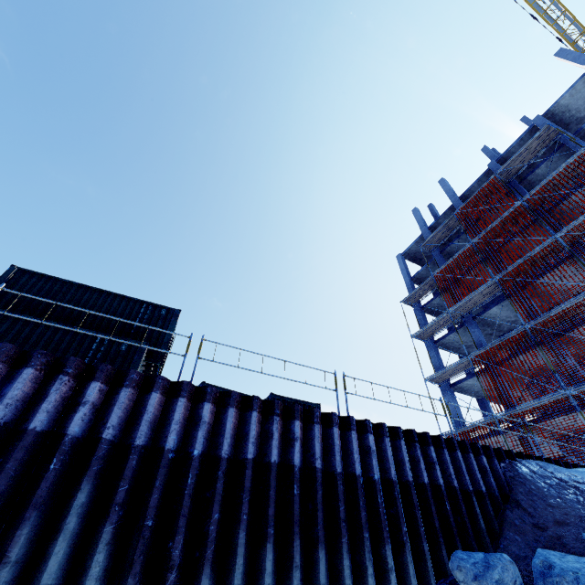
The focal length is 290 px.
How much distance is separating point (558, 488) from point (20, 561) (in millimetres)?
11337

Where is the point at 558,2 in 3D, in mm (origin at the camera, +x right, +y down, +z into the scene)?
(31745, -34696, 34969)

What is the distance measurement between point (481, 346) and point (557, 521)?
1663 cm

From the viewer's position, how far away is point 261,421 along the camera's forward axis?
6238mm

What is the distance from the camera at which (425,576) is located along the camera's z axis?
576 cm

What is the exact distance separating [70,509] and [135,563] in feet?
3.88

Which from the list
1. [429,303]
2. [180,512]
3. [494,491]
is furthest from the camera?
[429,303]

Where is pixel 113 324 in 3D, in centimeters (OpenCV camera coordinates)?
(-673, 119, 1102)

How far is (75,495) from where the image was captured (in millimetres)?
4230

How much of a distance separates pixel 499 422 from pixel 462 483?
12387mm

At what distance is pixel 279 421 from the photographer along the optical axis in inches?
248

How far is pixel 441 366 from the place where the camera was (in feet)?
79.5

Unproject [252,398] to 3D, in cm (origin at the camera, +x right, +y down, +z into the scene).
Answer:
(-86, 230, 632)

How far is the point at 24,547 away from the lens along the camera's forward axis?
376 cm

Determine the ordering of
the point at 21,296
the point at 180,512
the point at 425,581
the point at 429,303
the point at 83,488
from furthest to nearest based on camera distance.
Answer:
1. the point at 429,303
2. the point at 21,296
3. the point at 425,581
4. the point at 180,512
5. the point at 83,488

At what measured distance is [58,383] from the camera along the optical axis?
4.92 meters

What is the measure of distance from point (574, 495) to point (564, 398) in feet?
35.1

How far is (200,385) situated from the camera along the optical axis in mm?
11750

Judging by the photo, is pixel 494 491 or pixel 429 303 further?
pixel 429 303

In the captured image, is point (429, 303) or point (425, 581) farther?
point (429, 303)

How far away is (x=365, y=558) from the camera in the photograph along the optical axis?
5422 millimetres

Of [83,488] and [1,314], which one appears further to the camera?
[1,314]

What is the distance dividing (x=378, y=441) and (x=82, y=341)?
898 centimetres
